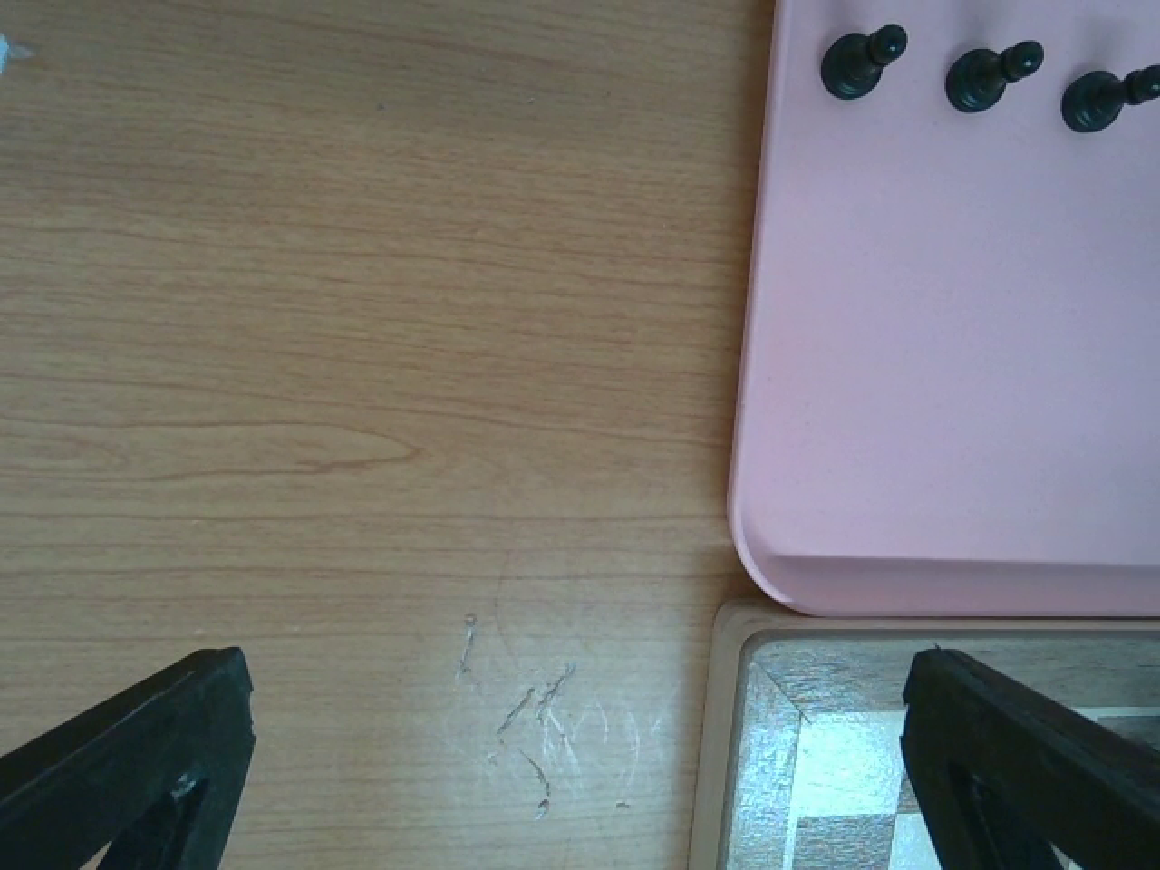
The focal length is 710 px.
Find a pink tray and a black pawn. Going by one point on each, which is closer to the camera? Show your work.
Pink tray: pixel (948, 444), depth ≈ 21.1 cm
Black pawn: pixel (856, 62), depth ≈ 17.9 cm
Comparison: 17.9 < 21.1
Closer to the camera: black pawn
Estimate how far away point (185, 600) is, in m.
0.19
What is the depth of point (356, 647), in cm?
20.0
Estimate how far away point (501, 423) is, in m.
0.20
